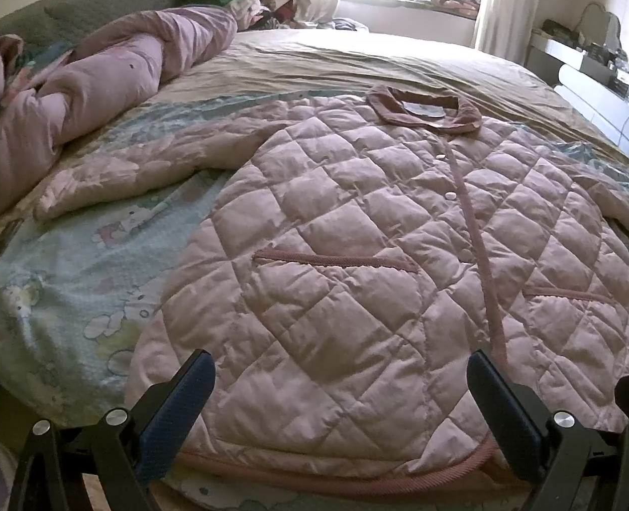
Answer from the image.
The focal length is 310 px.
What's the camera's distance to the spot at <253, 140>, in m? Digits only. 0.413
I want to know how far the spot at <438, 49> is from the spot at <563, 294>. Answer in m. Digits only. 1.380
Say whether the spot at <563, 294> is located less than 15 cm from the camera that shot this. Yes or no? No.
